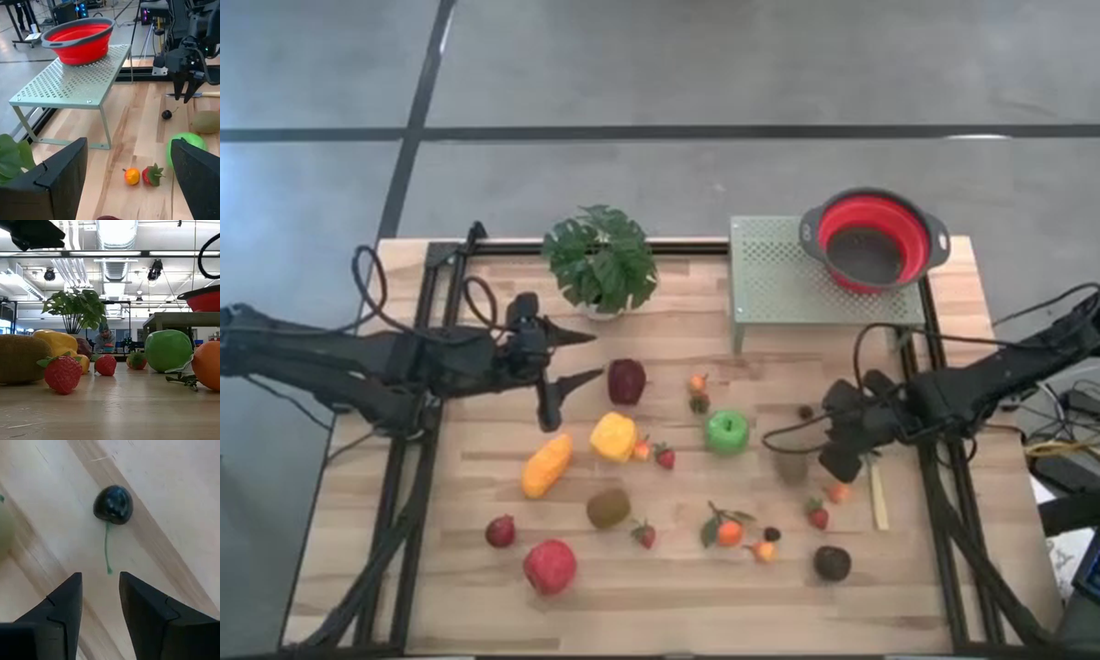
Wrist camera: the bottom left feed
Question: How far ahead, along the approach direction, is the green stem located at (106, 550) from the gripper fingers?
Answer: About 3 cm along the axis.

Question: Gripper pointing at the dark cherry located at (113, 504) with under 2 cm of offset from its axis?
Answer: No.

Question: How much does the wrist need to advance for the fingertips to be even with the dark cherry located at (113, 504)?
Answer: The dark cherry located at (113, 504): 3 cm.

